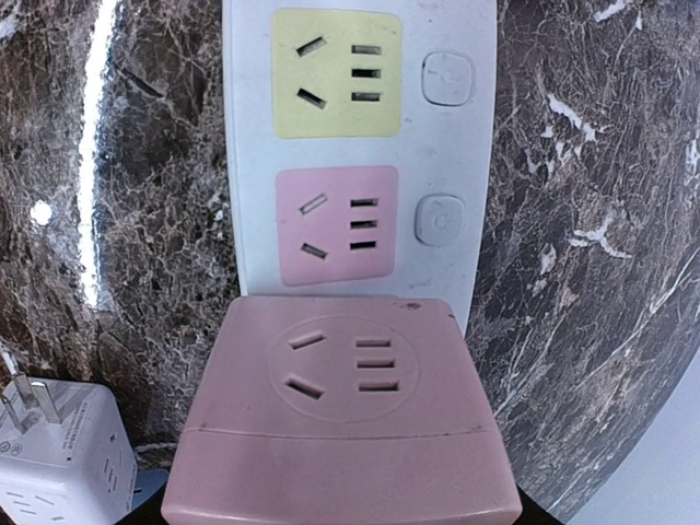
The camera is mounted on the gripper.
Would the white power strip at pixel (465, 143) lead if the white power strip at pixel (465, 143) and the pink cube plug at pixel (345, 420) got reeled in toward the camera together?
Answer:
No
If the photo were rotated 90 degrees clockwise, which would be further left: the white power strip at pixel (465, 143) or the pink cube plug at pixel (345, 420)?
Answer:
The pink cube plug
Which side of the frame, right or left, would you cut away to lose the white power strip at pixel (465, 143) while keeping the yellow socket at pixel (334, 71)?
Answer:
Right
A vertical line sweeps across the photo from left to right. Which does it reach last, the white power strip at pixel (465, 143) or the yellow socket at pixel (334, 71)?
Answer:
The white power strip
